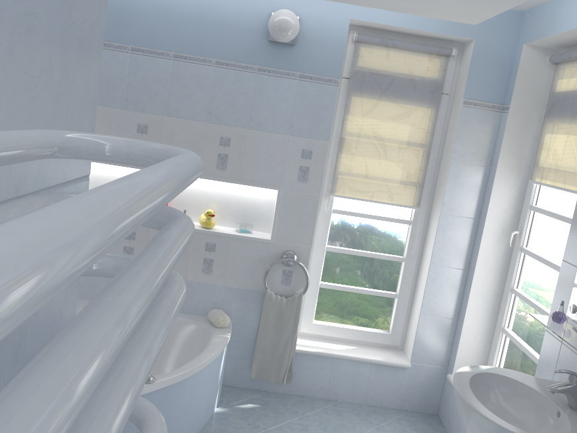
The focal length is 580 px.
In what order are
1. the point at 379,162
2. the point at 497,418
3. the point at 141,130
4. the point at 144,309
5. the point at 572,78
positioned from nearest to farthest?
1. the point at 144,309
2. the point at 497,418
3. the point at 572,78
4. the point at 141,130
5. the point at 379,162

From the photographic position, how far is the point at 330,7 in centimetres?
345

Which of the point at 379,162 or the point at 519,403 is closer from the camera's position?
the point at 519,403

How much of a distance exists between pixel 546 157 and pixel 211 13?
210 cm

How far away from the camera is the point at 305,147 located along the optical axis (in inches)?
141

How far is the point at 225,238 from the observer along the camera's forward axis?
366 cm

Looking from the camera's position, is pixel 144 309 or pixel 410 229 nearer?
pixel 144 309

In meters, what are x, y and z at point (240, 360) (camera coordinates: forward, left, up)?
(3.80, 0.31, -0.94)

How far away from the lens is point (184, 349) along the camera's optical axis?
360cm

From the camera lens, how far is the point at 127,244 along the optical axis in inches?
144

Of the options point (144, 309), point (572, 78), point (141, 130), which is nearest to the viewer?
point (144, 309)

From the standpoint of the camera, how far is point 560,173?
10.2 feet

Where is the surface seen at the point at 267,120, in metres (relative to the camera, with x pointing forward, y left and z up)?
(3.55, 0.13, 0.58)

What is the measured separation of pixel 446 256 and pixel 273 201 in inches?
45.7

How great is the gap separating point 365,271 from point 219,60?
166 cm

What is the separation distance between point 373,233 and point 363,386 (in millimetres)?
1007

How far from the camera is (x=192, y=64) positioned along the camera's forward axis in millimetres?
3481

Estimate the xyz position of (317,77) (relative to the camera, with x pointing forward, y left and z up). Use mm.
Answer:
(3513, -172, 835)

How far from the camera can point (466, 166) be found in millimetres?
3629

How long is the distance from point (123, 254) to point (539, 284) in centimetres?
322

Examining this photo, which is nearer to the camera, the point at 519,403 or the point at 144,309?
the point at 144,309

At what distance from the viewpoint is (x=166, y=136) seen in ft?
11.6

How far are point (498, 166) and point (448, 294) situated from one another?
87 centimetres
